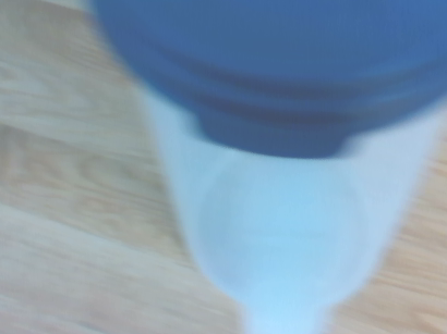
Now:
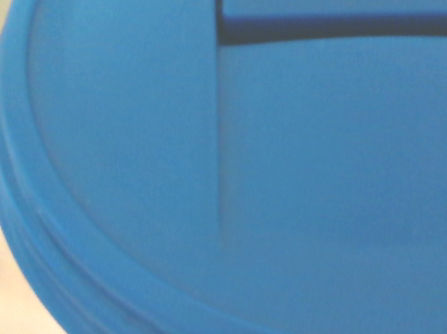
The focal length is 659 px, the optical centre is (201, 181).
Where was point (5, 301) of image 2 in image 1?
out of view
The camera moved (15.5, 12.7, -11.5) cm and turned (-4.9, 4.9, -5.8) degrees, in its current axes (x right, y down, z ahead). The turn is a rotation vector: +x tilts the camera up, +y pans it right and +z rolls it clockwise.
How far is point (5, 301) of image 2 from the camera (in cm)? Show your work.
Match in image 1: out of view, so can't triangulate
Estimated depth ~ 40.1 cm
